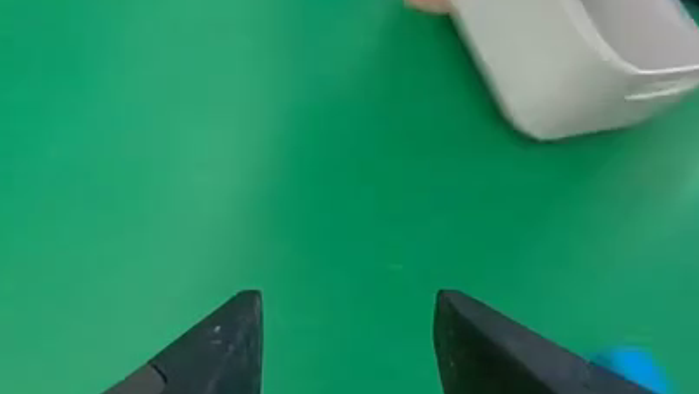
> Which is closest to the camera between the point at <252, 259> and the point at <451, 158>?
The point at <252, 259>
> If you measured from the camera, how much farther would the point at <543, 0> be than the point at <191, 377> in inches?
Approx. 10.9 inches
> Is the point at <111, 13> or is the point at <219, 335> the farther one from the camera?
The point at <111, 13>
